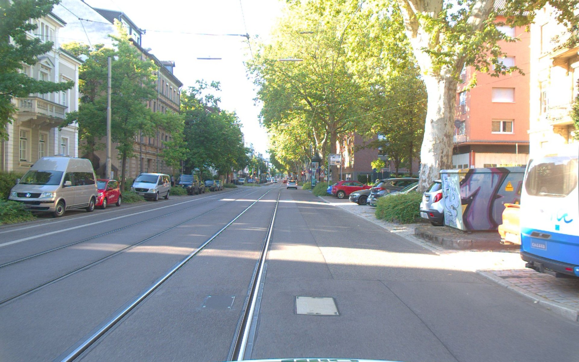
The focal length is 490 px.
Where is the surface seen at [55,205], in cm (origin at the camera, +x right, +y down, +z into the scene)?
(-950, 104, 1939)

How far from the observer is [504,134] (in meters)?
45.5

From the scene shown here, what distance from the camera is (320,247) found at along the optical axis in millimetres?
11240

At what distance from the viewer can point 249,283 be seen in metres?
7.23

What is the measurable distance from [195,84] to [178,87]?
39.2 feet

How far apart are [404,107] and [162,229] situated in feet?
125

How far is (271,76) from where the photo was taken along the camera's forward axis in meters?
47.0

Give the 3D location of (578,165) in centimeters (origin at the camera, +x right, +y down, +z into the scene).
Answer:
(393, -17, 672)

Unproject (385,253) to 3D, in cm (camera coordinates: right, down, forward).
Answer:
(198, 157, 1062)

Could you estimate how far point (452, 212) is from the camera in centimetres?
1314

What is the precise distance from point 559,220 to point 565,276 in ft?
2.46

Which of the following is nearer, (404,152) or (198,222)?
(198,222)

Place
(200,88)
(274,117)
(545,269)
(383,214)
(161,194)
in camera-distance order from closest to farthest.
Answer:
(545,269) → (383,214) → (161,194) → (274,117) → (200,88)

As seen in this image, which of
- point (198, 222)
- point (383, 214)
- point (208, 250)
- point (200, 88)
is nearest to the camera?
point (208, 250)

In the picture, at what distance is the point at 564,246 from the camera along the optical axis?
6.84m

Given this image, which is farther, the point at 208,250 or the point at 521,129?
the point at 521,129

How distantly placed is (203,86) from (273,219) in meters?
46.5

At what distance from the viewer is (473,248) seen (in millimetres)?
11177

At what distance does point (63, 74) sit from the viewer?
115 feet

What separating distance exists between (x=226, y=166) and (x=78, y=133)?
38909 millimetres

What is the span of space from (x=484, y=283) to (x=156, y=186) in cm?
2985

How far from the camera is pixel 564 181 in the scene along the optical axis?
6874 mm

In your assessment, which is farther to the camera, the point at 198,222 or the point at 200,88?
the point at 200,88
